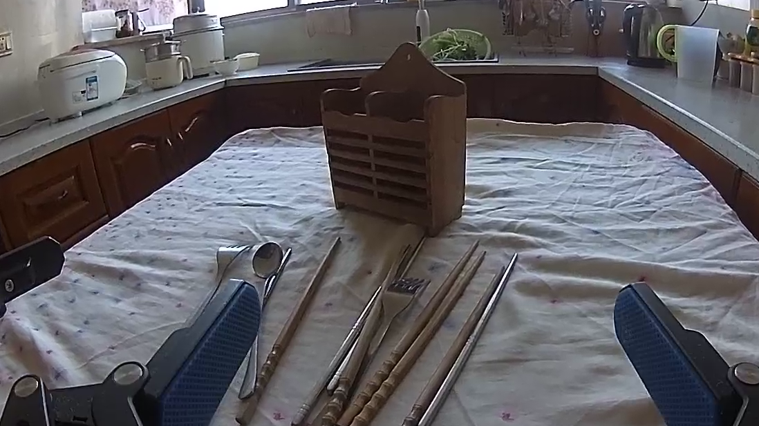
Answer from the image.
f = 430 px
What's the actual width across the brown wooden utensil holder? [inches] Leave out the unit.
6.3
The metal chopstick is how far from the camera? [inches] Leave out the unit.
10.7
